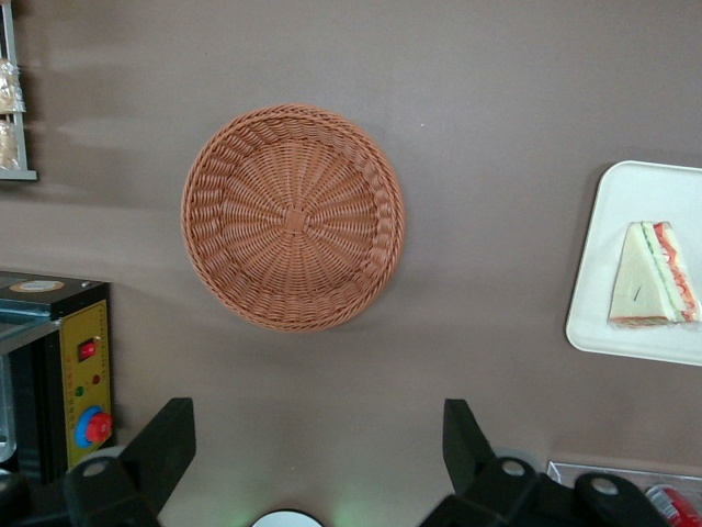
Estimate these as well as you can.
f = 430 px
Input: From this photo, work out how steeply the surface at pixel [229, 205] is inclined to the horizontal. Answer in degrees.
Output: 8°
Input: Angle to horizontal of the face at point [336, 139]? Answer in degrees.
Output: 59°
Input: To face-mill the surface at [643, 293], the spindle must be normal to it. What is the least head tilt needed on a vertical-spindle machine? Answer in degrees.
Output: 90°
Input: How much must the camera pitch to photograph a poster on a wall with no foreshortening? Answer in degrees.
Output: 78°
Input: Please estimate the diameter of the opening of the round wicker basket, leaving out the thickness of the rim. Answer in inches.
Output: 11 in
